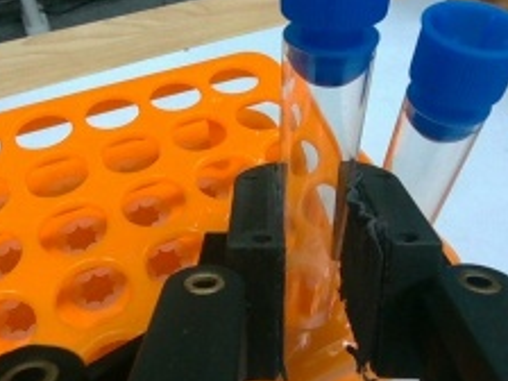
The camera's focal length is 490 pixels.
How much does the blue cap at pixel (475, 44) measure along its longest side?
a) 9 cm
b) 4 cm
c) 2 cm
c) 2 cm
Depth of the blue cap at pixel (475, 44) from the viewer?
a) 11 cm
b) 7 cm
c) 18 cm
b) 7 cm
